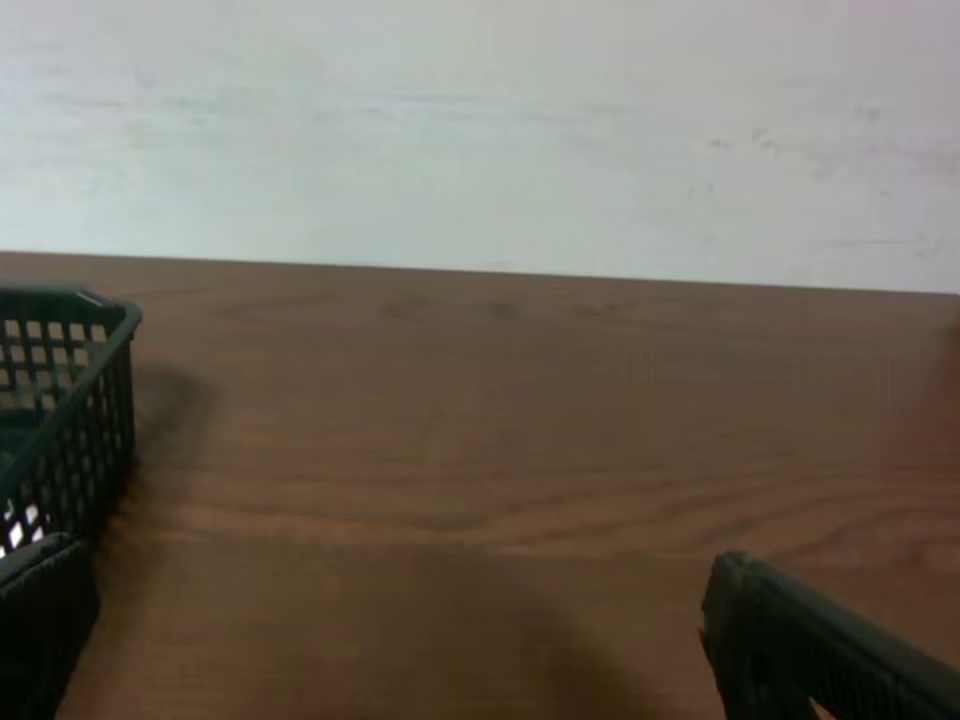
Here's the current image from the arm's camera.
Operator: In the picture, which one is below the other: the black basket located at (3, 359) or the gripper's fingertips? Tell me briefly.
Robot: In the picture, the gripper's fingertips are below the black basket located at (3, 359).
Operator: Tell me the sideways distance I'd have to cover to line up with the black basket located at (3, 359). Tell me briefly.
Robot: From here, 22.5 centimeters to the left.
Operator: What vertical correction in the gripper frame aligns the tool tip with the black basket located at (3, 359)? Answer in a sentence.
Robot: The gripper should go 8.3 centimeters down.
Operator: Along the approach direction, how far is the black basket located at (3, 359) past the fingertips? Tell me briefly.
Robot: 26.2 centimeters or so.
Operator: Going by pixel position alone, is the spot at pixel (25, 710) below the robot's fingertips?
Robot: Yes.
